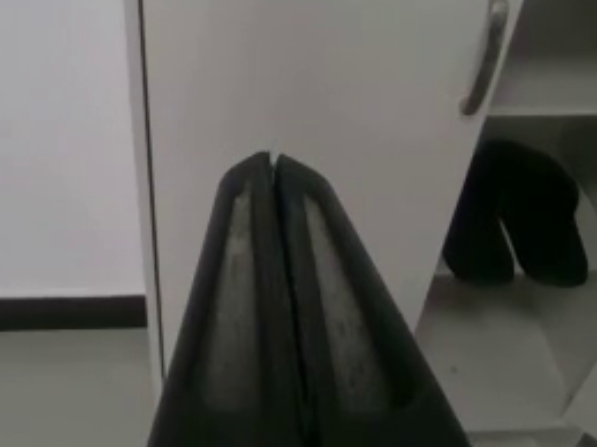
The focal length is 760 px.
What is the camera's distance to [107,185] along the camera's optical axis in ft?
3.144

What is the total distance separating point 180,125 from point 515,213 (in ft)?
1.613

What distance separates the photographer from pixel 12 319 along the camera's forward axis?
3.641ft

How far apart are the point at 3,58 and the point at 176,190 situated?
0.362 metres

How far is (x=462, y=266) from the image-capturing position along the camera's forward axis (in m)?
0.823

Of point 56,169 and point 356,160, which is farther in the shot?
point 56,169

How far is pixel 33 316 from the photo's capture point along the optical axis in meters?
1.112

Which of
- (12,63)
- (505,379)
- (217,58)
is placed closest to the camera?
(217,58)

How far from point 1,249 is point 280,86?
0.647m

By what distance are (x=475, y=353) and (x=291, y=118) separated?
599 millimetres

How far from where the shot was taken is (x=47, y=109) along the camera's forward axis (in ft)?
2.827

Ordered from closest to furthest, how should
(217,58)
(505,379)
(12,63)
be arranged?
(217,58)
(12,63)
(505,379)

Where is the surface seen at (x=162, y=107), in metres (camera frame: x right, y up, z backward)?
(-0.096, 0.081, -0.518)

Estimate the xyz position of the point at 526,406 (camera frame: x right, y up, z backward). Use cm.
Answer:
(28.3, -23.0, -99.2)

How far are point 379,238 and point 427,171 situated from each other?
0.077 meters

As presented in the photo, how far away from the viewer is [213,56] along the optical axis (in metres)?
0.497

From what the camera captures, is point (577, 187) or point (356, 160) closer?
point (356, 160)

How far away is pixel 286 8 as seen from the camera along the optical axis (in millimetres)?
482

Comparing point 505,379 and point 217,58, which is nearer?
point 217,58

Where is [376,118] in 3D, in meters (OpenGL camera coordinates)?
(0.055, 0.077, -0.560)

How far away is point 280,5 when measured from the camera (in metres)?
0.480

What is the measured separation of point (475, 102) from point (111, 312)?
0.742 metres

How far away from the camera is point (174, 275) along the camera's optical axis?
0.647 meters
